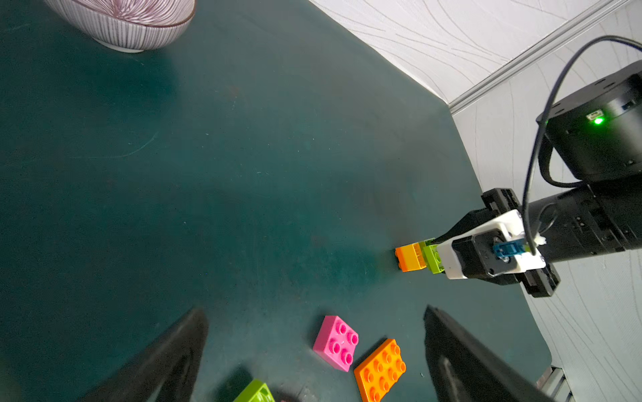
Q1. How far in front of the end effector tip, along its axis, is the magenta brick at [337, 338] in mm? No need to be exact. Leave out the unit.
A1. 65

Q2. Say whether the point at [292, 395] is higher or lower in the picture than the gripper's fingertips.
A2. Lower.

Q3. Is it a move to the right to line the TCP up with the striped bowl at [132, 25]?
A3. No.

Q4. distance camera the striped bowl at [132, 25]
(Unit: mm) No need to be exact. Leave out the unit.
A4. 161

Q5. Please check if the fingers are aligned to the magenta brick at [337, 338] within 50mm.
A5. No.

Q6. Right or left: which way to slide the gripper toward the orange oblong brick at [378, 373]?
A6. right

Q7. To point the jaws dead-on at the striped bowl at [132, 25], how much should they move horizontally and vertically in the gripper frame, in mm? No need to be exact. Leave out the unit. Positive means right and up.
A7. (-133, 117)

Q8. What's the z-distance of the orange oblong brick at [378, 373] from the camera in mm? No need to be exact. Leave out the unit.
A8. 224

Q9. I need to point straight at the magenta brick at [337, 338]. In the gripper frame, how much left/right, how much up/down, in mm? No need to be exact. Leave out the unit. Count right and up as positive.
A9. (18, -113)

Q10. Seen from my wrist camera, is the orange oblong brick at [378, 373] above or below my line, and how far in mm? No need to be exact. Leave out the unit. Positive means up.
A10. -162

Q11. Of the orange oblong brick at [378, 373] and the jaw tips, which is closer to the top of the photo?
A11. The jaw tips.

